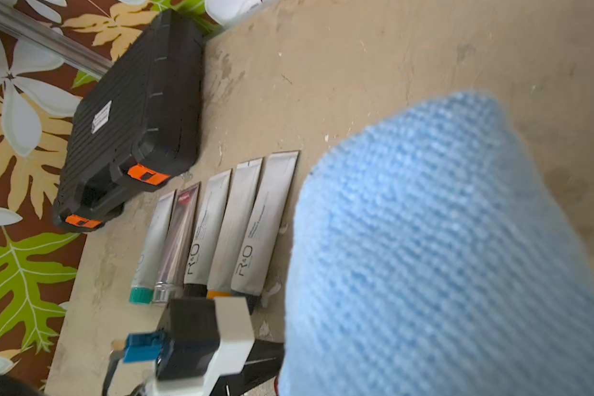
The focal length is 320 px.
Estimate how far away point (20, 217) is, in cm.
64.9
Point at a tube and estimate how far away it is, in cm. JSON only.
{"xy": [183, 222], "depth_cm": 45.6}
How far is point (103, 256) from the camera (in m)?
0.619
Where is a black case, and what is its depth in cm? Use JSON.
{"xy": [132, 144], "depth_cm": 46.6}
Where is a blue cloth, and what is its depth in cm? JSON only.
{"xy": [430, 312], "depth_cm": 4.6}
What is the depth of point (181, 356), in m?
0.166
